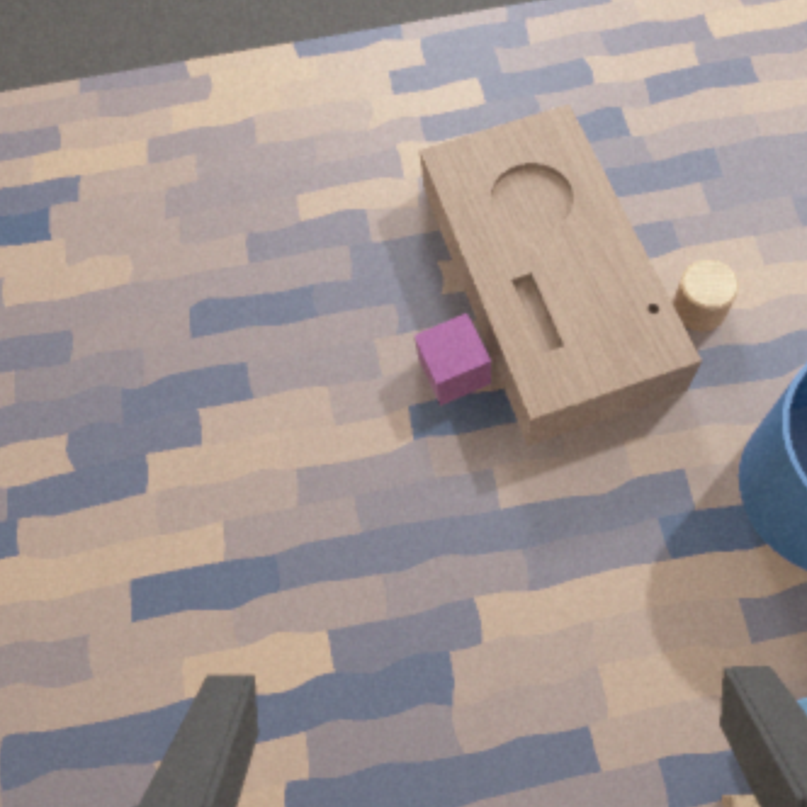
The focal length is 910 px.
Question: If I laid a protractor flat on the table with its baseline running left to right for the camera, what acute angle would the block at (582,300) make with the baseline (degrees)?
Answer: 72

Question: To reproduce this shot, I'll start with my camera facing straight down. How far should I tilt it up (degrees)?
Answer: 22

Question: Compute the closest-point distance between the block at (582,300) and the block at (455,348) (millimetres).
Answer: 5

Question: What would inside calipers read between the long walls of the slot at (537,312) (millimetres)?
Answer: 11

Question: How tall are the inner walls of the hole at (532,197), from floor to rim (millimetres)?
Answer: 5

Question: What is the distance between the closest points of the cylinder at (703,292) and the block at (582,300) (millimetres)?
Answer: 11

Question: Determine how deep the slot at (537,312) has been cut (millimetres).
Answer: 7

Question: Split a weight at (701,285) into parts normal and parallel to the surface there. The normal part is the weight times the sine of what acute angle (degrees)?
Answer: 89

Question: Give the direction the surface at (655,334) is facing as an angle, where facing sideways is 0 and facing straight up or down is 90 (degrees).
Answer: 90

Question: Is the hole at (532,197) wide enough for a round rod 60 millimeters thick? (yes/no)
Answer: No

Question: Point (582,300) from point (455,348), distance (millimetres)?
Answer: 64

